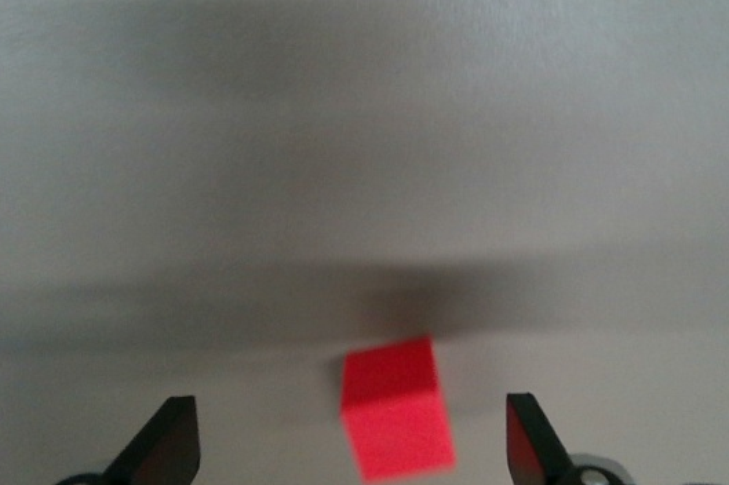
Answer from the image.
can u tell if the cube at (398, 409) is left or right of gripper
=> right
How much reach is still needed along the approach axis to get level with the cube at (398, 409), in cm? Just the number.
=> 2
